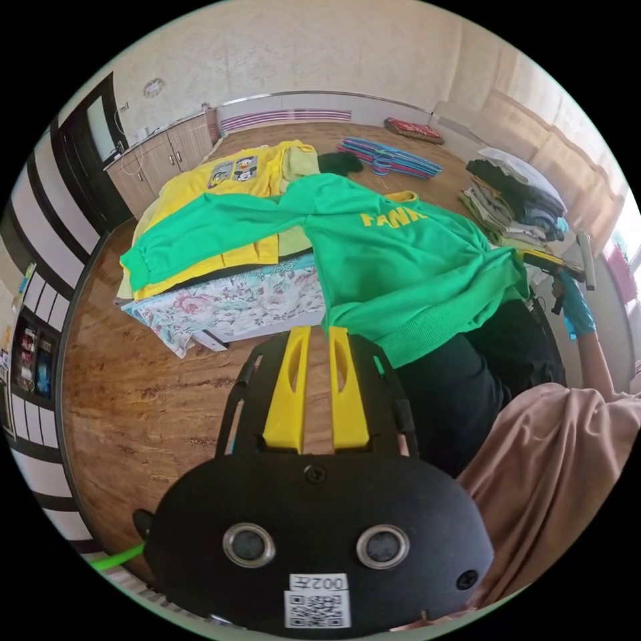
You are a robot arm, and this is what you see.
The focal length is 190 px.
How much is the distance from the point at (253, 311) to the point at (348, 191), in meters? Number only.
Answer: 0.387
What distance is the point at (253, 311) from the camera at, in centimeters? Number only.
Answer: 49.7
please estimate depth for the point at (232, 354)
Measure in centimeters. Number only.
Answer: 79.6
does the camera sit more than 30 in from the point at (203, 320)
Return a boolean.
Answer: false
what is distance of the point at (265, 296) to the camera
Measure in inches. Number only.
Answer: 17.6
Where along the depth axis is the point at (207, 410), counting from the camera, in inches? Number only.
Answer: 27.0
